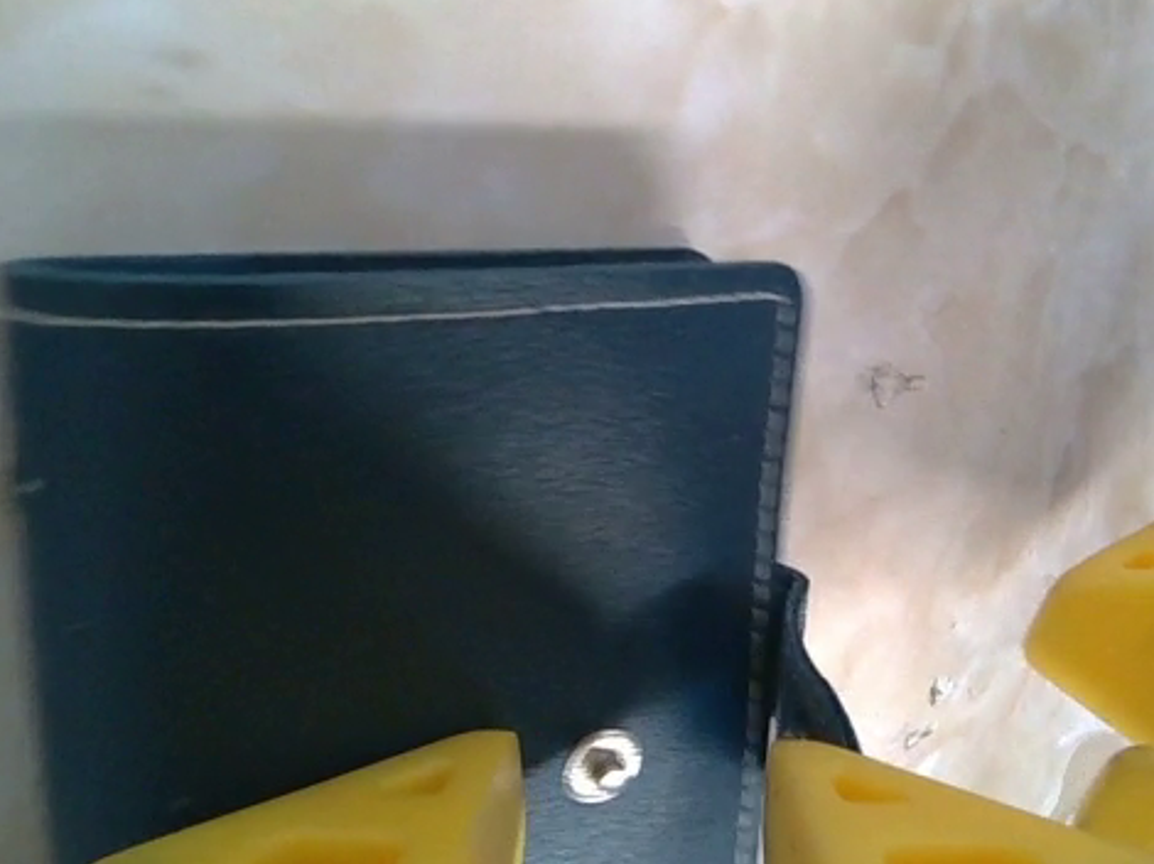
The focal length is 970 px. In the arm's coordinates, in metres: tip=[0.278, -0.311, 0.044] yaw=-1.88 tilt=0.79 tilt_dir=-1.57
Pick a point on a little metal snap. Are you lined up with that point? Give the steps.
Little metal snap: at (600, 762)
Where the gripper would land, going straight down: (584, 744)
Error right in the image ≈ 0.002 m
Error up in the image ≈ -0.003 m
Image right, in the arm's axes = (cos(yaw), sin(yaw)) = (cos(-1.88), sin(-1.88)) = (-0.304, -0.953)
Image up, in the arm's axes = (-sin(yaw), cos(yaw)) = (0.953, -0.304)
Move = error right * image right + error up * image up = 0.002 * (-0.304, -0.953) + (-0.003) * (0.953, -0.304) = (-0.003, -0.001) m
New position = tip + move = (0.278, -0.311) + (-0.003, -0.001) = (0.275, -0.312) m
Length of the move = sqrt((-0.003)^2 + (-0.001)^2) = 0.003 m
Lined up (within 0.02 m)? 0.003 < 0.02, so yes
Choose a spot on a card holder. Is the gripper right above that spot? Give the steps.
Card holder: at (362, 521)
Where the gripper would land, going straight down: (584, 744)
Error right in the image ≈ -0.022 m
Error up in the image ≈ 0.029 m
Image right, in the arm's axes = (cos(yaw), sin(yaw)) = (cos(-1.88), sin(-1.88)) = (-0.304, -0.953)
Image up, in the arm's axes = (-sin(yaw), cos(yaw)) = (0.953, -0.304)
Move = error right * image right + error up * image up = -0.022 * (-0.304, -0.953) + 0.029 * (0.953, -0.304) = (0.034, 0.012) m
New position = tip + move = (0.278, -0.311) + (0.034, 0.012) = (0.312, -0.299) m
Length of the move = sqrt(0.034^2 + 0.012^2) = 0.036 m
Lined up (within 0.02 m)? 0.036 >= 0.02, so no
